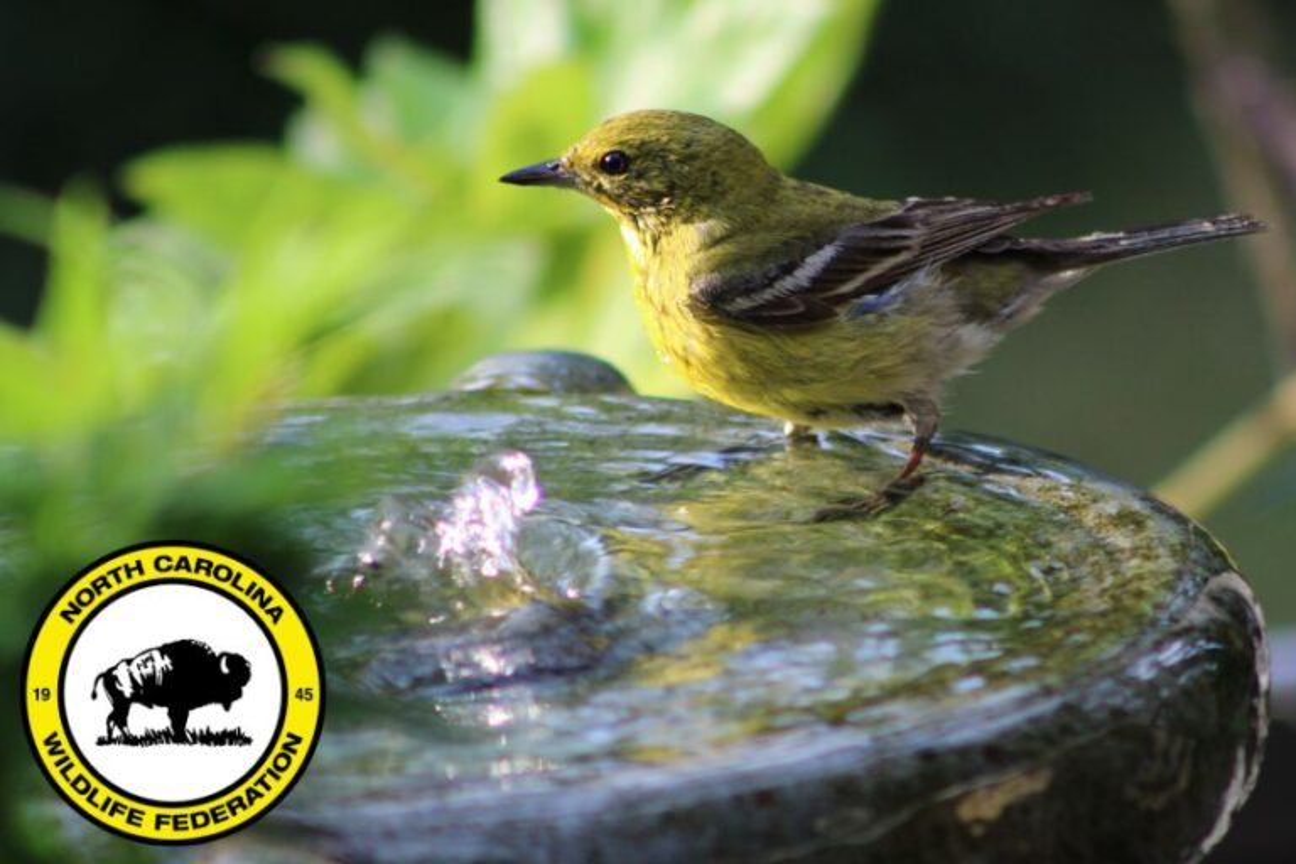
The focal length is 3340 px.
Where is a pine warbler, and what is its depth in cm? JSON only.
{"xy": [820, 272], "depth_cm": 56.8}
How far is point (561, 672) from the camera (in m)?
0.412
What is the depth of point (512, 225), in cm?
66.6
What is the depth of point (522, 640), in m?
0.420
